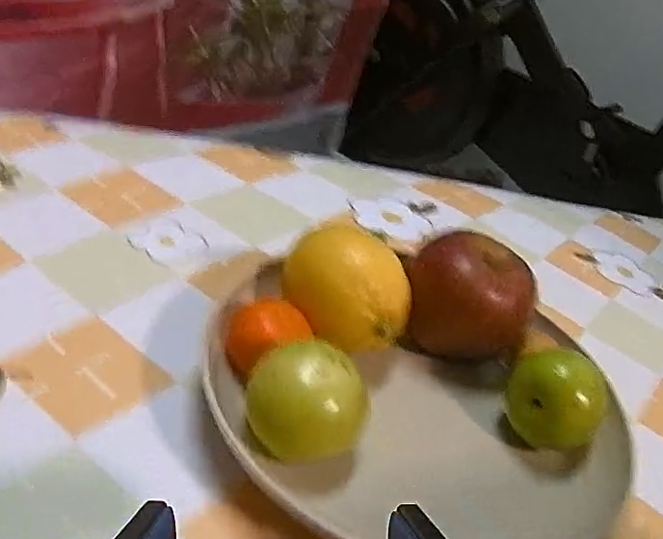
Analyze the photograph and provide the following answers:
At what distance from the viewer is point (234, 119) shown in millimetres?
1208

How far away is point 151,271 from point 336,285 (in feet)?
0.35

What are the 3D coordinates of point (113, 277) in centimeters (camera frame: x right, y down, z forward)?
(-10.9, 0.3, 34.9)

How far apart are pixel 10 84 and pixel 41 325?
0.64 meters

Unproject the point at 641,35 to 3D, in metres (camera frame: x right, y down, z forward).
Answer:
(0.659, -0.508, 1.380)

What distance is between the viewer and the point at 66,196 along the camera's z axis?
0.40 metres

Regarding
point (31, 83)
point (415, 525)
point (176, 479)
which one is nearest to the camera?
point (415, 525)

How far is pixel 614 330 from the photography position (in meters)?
0.43

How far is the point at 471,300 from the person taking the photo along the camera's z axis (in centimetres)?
32.2

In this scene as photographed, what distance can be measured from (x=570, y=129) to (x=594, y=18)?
0.37 metres

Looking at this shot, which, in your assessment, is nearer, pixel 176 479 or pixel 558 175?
pixel 176 479

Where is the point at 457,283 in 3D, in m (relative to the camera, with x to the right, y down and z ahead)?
(0.057, 0.006, 0.323)

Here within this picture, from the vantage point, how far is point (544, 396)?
0.30 m

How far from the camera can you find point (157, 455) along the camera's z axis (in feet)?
0.87

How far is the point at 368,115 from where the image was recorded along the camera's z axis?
1524mm

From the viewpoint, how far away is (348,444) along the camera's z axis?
0.27 metres

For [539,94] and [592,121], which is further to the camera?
[539,94]

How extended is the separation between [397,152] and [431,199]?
1021 mm

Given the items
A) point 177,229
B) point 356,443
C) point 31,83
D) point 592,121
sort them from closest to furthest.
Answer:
point 356,443
point 177,229
point 31,83
point 592,121

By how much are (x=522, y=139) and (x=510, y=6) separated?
260 mm

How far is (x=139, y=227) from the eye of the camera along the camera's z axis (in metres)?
0.39

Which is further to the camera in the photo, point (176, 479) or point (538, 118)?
point (538, 118)

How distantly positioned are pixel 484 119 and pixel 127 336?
1.20m
